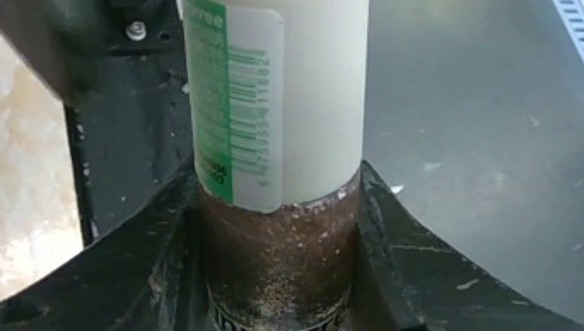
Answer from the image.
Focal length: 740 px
From where the camera is, is point x=332, y=33 the more distant one compared to point x=275, y=268? Reply YES or NO.
NO.

Please estimate how far point x=531, y=87 lies from point x=528, y=256. Answer in mm. Leave out the unit.
163

how far between point x=195, y=193 and point x=332, y=33
Answer in mm. Leave out the unit.
45

I want to know how far point x=531, y=87 is from the camera. Answer in mm. Leave out the unit.
644

